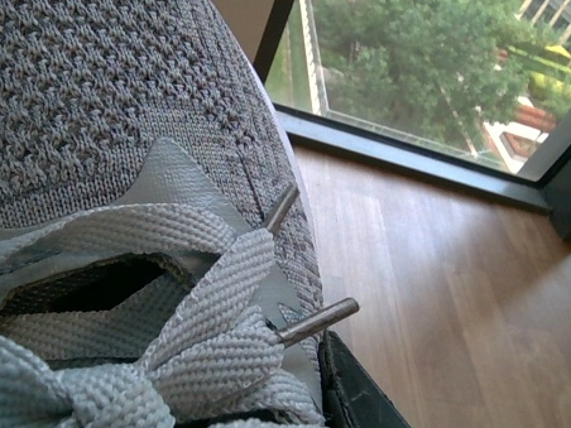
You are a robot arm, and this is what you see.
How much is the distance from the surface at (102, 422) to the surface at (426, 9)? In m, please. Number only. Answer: 0.993
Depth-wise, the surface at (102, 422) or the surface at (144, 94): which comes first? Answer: surface at (102, 422)
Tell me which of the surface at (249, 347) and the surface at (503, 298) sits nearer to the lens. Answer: surface at (249, 347)
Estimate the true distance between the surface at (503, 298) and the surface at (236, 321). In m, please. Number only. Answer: 0.983
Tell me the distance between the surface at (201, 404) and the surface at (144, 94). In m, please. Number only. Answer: 0.060
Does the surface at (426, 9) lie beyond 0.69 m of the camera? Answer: yes
